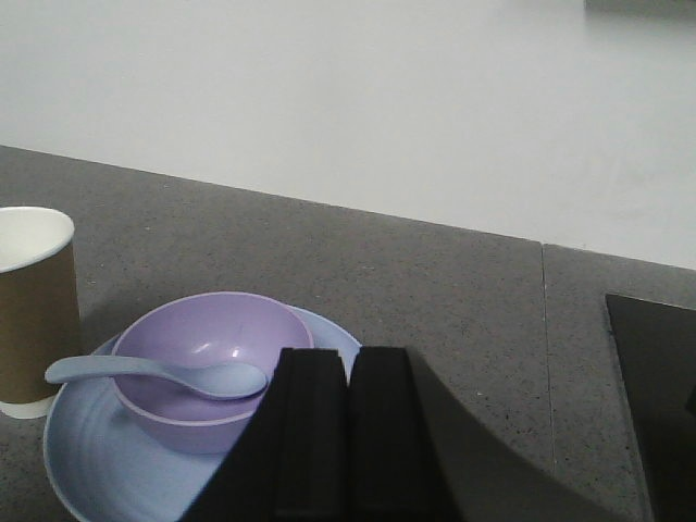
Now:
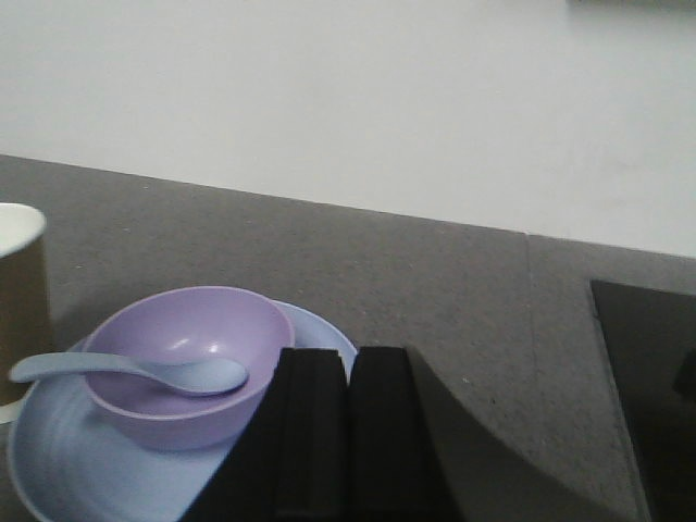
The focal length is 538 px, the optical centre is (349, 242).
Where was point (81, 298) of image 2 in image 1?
[104, 297]
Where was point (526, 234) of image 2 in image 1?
[542, 243]
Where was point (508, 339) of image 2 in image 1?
[522, 353]
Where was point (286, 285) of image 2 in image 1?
[304, 290]
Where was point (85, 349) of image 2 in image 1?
[113, 352]
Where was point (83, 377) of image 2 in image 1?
[111, 379]
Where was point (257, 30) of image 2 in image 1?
[281, 35]
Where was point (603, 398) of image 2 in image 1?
[615, 416]
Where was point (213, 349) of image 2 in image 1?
[235, 354]
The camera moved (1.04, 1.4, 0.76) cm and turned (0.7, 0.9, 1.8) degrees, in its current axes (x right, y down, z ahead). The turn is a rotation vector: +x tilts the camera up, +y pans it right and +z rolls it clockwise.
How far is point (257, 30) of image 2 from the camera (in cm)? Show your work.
Same point in image 1: (281, 35)
Lens distortion: small
With the camera's turn undone = (281, 35) rotated by (-0.7, -0.9, -1.8) degrees = (266, 44)
Parallax in y = 44 - 30 = 14 px
Pixels from centre = 44 - 242 = -198 px
Depth = (focal length · move down - pixels from centre · move ahead) / parallax = (538 · 1.4 - (-198) · 0.76) / 14 = (753.2 - (-150.48)) / 14 = 903.68 / 14 = 64.5 cm
